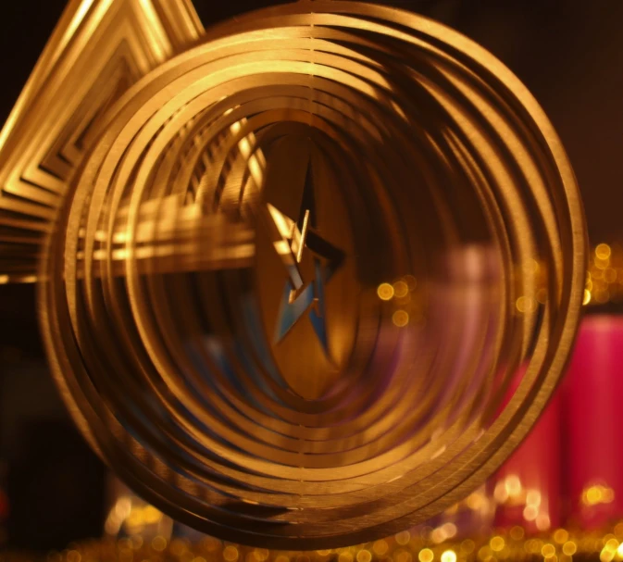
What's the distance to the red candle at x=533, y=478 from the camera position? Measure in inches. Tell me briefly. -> The red candle at x=533, y=478 sits about 24.9 in away.
